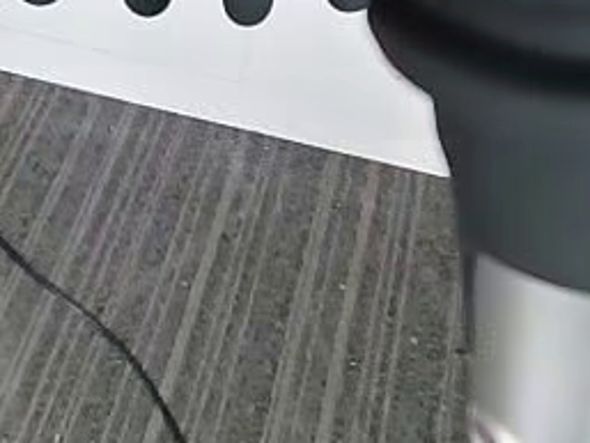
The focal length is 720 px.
Between the spot at (471, 196) and the spot at (109, 21), the one closer to the camera is the spot at (471, 196).
From where the picture was taken, the spot at (441, 265) is about 798 millimetres away.
Judging by eye, the spot at (359, 290) is 776 millimetres from the camera.
Between the spot at (414, 173) and the spot at (92, 430), the distance is 452 millimetres.
Taking depth into account, the spot at (471, 196) and the spot at (359, 290) are 718 millimetres apart.
The scene depth at the spot at (92, 430) is 687 millimetres.
